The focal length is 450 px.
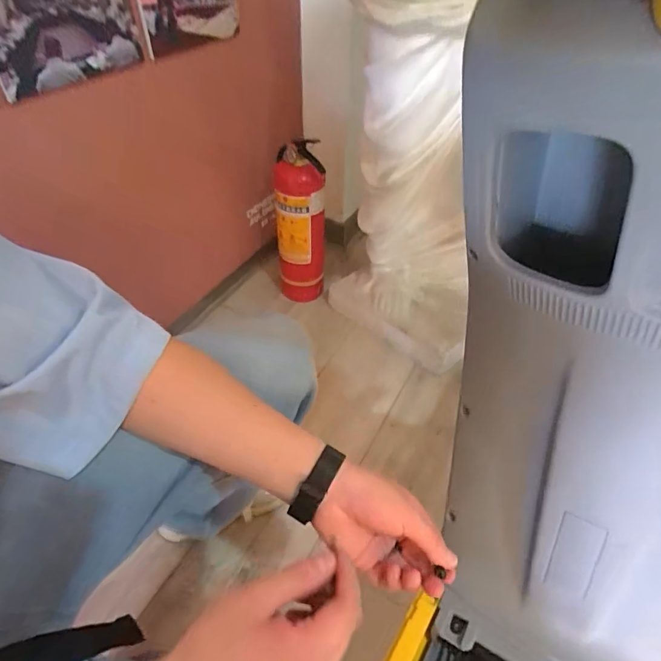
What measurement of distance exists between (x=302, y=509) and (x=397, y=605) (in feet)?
1.461

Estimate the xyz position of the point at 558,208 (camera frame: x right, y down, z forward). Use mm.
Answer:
(194, -104, 381)

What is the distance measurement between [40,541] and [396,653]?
0.422 m

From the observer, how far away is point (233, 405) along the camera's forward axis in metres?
0.386

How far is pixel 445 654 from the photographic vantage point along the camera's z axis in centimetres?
58.5

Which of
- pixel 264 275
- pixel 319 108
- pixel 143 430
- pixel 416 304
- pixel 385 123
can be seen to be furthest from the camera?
pixel 264 275

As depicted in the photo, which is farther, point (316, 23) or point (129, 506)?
point (316, 23)

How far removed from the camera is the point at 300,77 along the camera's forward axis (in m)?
1.003

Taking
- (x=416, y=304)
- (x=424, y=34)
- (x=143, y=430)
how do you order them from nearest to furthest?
1. (x=143, y=430)
2. (x=424, y=34)
3. (x=416, y=304)

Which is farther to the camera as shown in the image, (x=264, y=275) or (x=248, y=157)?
(x=264, y=275)

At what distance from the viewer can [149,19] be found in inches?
28.30

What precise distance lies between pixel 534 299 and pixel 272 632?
0.299 meters

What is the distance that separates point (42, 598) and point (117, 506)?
80mm

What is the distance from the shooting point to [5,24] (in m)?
0.564

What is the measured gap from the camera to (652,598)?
1.487 ft

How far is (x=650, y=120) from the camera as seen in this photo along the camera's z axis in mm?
192

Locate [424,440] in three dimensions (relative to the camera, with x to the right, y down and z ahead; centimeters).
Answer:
(20.2, 23.7, 96.5)

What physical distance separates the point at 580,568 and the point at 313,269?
0.876 meters

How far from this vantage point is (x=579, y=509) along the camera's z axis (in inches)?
17.50

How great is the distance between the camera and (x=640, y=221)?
245mm

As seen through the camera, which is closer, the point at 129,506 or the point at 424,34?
the point at 129,506

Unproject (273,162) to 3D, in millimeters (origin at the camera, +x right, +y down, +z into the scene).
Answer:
(-132, -389, 1035)

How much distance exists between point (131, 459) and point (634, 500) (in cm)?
46.6
